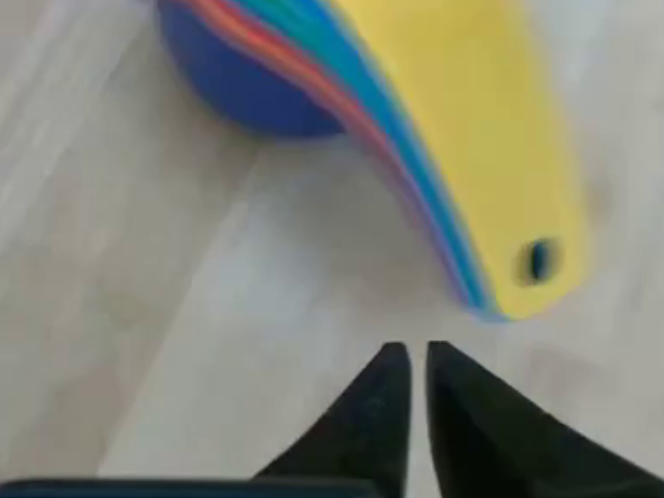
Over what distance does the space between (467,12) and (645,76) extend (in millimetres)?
144

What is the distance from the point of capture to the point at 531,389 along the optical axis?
183 millimetres

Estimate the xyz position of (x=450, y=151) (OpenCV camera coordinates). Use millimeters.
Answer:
(25, -20, 117)

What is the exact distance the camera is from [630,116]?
21.6 cm

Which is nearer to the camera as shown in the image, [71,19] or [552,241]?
[552,241]

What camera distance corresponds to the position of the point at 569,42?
0.214 m

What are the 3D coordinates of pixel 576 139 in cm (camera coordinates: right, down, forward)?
(9.2, -4.1, 20.7)

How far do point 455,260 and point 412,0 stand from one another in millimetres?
55

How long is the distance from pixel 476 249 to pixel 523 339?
0.261 ft

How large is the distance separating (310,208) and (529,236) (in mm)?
73

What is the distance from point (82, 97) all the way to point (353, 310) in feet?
0.327

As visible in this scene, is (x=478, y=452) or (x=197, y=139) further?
(x=197, y=139)

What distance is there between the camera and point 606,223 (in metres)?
0.203

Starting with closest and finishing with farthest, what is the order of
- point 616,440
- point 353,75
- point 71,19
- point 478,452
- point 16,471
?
point 478,452 < point 353,75 < point 16,471 < point 71,19 < point 616,440

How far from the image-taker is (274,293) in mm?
168

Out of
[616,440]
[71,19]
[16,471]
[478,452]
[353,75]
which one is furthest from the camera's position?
[616,440]

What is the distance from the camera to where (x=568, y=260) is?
12.7 centimetres

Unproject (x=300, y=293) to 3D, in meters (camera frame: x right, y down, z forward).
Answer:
(-0.009, 0.013, 0.170)

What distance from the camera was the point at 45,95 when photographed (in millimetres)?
161

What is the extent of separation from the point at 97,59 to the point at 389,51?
0.097 m

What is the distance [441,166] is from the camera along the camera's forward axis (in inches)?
4.58

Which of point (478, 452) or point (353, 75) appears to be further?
point (353, 75)

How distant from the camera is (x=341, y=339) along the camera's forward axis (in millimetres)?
170
